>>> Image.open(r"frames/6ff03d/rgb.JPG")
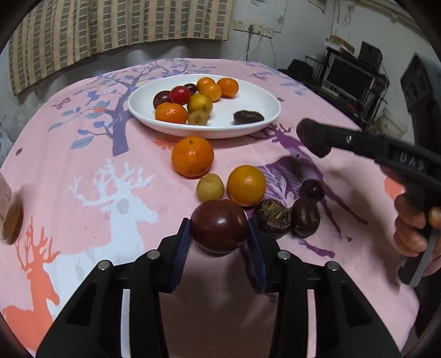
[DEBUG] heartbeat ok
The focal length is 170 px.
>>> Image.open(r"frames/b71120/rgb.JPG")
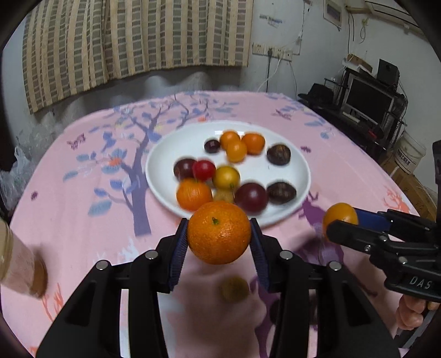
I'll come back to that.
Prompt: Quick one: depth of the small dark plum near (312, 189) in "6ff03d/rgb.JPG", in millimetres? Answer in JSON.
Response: {"estimate_mm": 158}

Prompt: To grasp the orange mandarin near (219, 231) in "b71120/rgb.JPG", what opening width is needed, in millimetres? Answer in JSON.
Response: {"estimate_mm": 42}

